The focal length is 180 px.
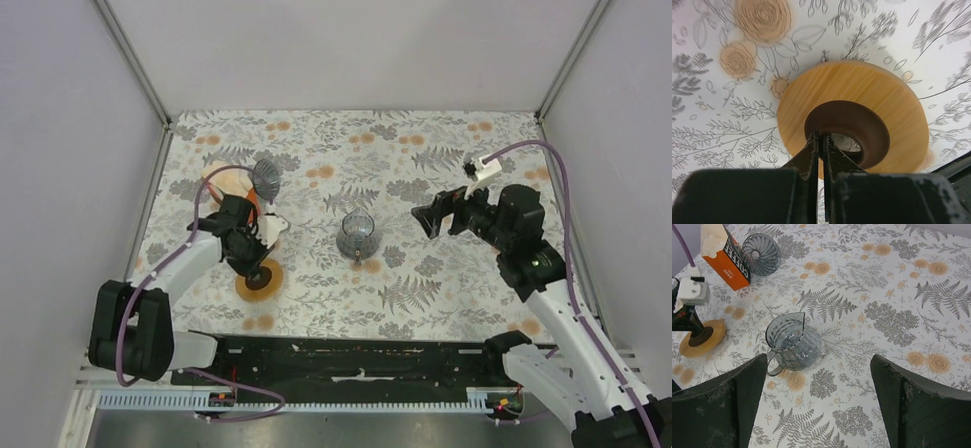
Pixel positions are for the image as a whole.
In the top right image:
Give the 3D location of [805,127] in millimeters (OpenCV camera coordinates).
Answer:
(-15, 12, 149)

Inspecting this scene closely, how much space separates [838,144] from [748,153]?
0.310 ft

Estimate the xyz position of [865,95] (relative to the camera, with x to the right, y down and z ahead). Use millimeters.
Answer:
(28, -11, 124)

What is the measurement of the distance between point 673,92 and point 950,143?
26.9 cm

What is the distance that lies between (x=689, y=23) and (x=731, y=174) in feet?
0.474

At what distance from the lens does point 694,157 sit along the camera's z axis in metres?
0.193

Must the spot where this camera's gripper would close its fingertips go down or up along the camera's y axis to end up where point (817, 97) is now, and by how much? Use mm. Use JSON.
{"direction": "up", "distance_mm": 31}

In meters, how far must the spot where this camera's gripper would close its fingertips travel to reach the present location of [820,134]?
0.011

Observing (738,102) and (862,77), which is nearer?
(862,77)

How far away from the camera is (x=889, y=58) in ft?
0.472

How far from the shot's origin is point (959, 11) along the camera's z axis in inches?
5.05

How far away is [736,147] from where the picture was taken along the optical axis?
0.613 feet

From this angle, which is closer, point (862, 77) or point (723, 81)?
point (862, 77)

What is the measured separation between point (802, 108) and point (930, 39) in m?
0.111

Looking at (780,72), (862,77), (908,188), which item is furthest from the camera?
(780,72)

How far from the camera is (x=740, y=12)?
12.6 centimetres

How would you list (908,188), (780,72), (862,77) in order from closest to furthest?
(908,188)
(862,77)
(780,72)

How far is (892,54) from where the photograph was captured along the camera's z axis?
0.467ft

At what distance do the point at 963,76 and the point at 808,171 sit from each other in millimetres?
157

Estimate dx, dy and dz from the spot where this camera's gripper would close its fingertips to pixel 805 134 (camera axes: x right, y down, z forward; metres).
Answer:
(-0.014, -0.002, 0.003)

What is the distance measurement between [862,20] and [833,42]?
0.083 ft

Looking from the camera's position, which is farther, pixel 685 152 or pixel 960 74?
pixel 685 152

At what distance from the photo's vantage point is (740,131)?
6.94 inches

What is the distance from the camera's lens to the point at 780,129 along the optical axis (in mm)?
158

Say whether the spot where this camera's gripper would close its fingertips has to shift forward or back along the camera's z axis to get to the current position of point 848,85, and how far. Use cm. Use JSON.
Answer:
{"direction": "back", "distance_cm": 2.6}

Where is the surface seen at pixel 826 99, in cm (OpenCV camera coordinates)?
(0.2, -1.0, 13.2)

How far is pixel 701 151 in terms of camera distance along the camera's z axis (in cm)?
18.9
